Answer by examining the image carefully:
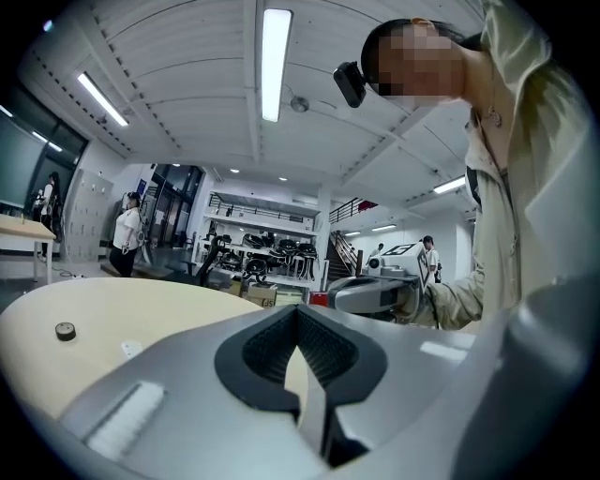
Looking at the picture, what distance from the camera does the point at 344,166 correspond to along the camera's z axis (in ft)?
8.442

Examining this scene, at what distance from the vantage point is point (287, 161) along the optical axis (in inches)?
108.38

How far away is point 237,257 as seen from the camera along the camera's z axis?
6.929 ft

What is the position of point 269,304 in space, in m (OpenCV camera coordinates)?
(-0.439, 1.009, 1.999)

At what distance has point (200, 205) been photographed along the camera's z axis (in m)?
6.085

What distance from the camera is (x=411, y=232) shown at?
4.106 m

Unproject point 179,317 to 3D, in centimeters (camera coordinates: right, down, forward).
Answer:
(-48.1, 32.4, 42.7)

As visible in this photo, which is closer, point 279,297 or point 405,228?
point 279,297

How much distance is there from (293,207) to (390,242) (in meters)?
4.288

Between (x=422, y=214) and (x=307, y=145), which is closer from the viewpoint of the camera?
(x=307, y=145)

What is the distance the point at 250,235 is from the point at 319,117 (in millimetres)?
2090

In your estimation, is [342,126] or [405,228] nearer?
[342,126]

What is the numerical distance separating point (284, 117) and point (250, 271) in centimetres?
229.3

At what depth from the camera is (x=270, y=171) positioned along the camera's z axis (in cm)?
271.5

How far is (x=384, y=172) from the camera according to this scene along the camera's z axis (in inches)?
96.70

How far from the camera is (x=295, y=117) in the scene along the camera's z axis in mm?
1637

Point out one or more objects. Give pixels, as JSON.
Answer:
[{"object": "tape roll", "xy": [65, 331]}]

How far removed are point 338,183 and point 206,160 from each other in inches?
113.32
